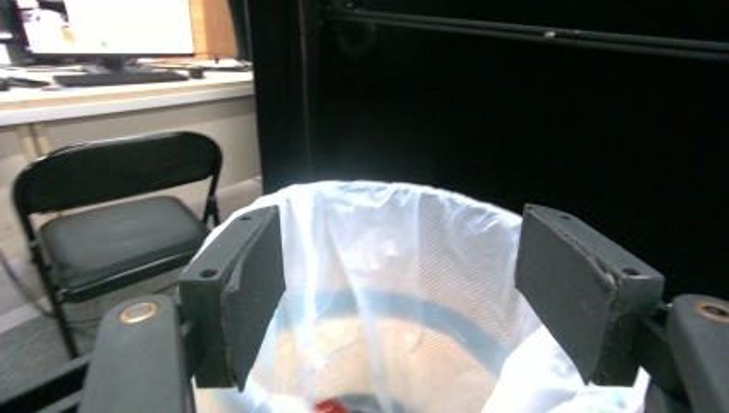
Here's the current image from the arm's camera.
### Do you see a chair anywhere?
Yes

